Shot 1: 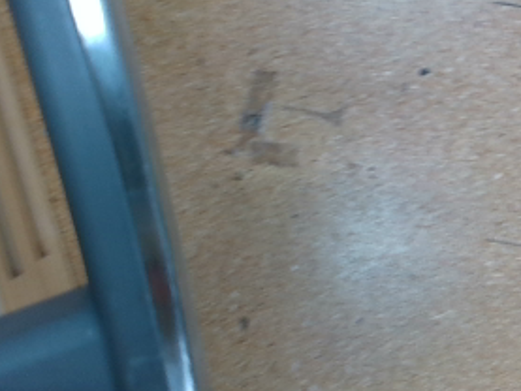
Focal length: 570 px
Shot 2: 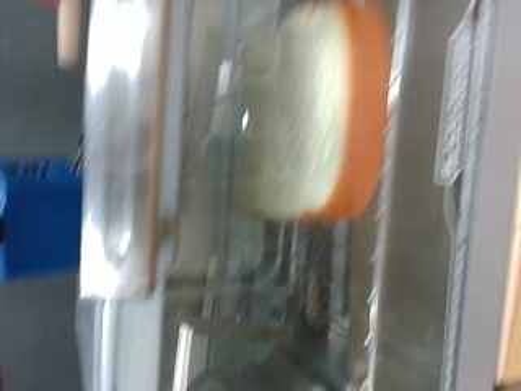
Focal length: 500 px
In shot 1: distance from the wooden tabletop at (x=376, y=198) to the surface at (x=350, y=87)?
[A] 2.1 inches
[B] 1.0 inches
A
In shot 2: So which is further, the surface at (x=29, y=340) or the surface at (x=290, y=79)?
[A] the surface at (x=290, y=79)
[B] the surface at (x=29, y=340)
B
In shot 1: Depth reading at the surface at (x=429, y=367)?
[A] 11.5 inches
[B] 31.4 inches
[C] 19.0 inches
A
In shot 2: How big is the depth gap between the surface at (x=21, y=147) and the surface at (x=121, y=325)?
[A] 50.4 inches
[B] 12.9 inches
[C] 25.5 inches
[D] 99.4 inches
B
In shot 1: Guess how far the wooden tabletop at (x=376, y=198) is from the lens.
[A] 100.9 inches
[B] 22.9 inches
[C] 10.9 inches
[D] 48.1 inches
C
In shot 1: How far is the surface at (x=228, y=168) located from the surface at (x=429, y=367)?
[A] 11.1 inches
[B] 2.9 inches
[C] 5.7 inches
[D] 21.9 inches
C
